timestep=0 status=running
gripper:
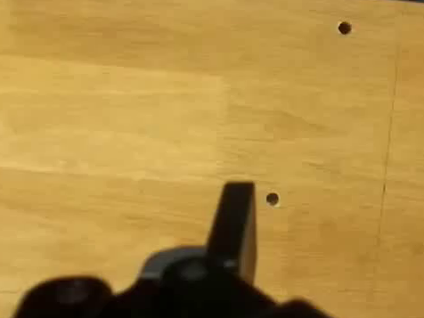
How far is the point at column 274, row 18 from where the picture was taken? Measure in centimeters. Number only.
45.5

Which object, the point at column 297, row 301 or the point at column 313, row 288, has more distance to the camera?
point at column 313, row 288

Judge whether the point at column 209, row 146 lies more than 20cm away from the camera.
yes

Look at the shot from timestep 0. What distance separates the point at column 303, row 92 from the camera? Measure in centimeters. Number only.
45.9

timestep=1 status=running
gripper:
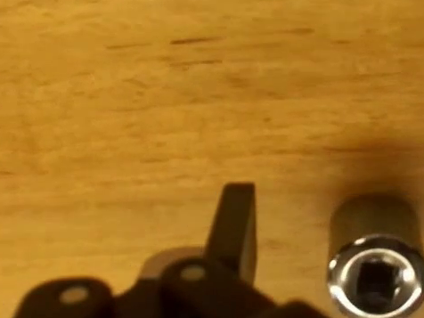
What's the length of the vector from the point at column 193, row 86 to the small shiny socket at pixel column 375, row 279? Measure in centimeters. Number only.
7.3

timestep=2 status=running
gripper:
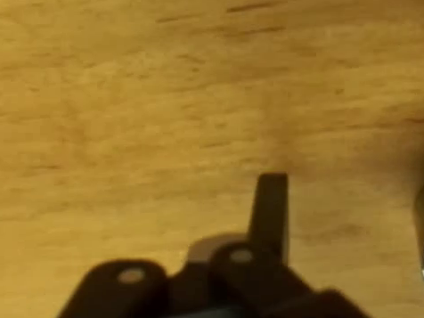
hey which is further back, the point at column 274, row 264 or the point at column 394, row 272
point at column 394, row 272

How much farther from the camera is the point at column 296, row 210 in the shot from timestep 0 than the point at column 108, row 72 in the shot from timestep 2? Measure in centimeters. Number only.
29.5

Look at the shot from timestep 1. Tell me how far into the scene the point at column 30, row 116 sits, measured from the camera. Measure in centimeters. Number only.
19.9

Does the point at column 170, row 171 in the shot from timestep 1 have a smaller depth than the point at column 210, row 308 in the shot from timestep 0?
no

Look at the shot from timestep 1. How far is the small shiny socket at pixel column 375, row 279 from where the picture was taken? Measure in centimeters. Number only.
16.6

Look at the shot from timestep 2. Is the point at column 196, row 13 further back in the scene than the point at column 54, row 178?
no

